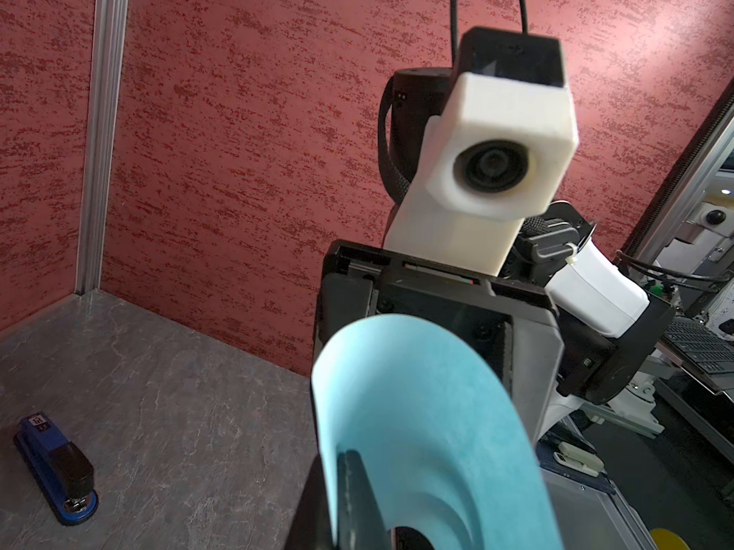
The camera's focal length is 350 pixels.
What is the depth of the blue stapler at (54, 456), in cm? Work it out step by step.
True size ≈ 15.2 cm
Endpoints: (31, 415), (89, 517)
Size in the image = √((89 - 31)² + (517 - 415)²) = 117 px
Distance from the camera = focal length · true size / size in the image = 350 · 15.2 / 117 = 45.5 cm
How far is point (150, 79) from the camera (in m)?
0.66
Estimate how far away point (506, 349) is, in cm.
13.3
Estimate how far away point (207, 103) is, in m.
0.67
